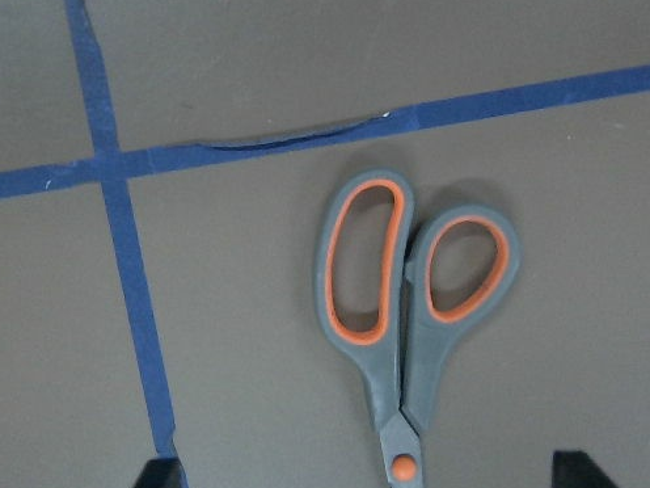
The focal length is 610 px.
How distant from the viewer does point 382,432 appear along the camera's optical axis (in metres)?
0.241

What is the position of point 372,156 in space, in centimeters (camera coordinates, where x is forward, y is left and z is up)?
(23.5, -1.8, 3.4)

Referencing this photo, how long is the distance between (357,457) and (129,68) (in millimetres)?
177

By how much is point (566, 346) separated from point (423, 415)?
65mm

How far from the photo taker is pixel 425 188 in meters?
0.238

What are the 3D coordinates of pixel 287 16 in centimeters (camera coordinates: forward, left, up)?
(22.7, 1.4, 8.5)

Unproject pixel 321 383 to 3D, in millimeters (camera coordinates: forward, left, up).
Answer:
(245, 1, -56)

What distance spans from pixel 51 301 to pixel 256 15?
0.441ft

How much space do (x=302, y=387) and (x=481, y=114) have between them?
128mm

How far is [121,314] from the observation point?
0.237 m

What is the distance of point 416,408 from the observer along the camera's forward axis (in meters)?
0.239

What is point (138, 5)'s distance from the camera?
8.82 inches

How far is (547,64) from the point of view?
23.5cm

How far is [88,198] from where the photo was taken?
0.231m

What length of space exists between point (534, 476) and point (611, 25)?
0.602 feet

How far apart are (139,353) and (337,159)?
109mm

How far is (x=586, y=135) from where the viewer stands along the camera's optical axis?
23.9 cm

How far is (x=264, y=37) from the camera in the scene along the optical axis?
22.8cm
